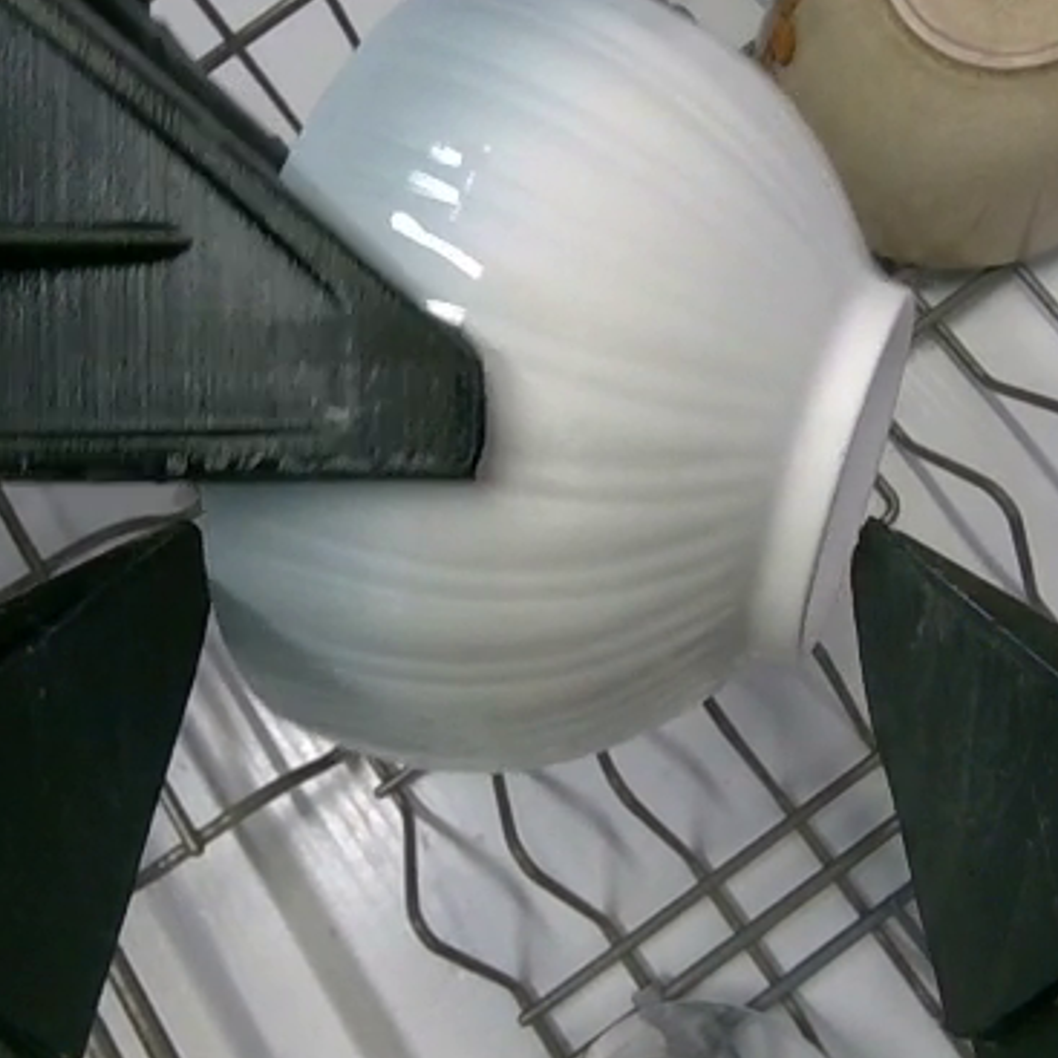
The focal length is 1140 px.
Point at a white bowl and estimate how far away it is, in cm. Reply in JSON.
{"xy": [578, 174], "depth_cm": 12.2}
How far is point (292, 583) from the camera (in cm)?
12.8
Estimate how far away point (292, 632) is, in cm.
13.2
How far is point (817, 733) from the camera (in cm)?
30.7
